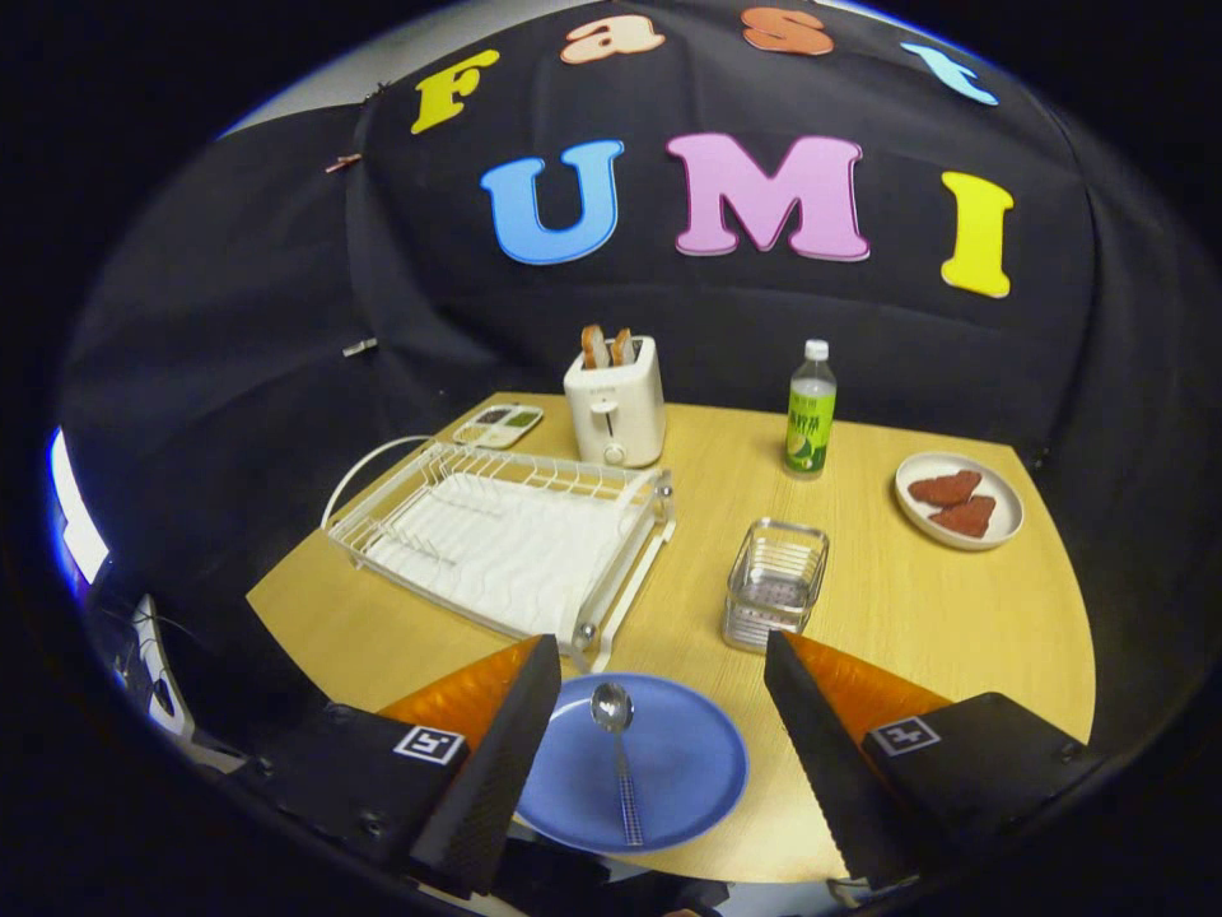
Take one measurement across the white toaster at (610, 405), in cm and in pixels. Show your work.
True span: about 12.7 cm
Opposite edges: (570, 412), (662, 398)
Span in pixels = sqrt((662 - 570)^2 + (412 - 398)^2) = 93 px
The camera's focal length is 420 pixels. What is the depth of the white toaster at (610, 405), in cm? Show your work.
Depth = focal length * true span / span in pixels = 420 * 12.7 / 93 = 57.4 cm
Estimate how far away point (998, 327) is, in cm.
57.1
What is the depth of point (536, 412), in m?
0.769
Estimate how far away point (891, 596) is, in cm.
36.6
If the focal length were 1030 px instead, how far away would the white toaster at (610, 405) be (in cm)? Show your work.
Depth = focal length * true span / span in pixels = 1030 * 12.7 / 93 = 140.7 cm
